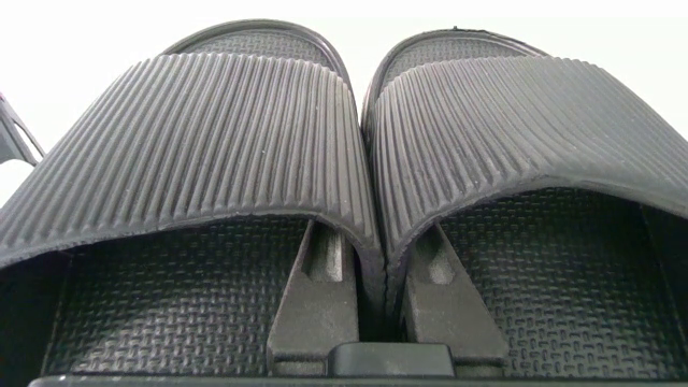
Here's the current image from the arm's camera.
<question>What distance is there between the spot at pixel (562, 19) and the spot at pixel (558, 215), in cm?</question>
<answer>Approx. 34.0 cm.</answer>
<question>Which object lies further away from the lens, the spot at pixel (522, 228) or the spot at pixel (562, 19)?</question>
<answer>The spot at pixel (562, 19).</answer>
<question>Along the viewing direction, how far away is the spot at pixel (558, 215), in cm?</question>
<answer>Approx. 10.1 cm.</answer>
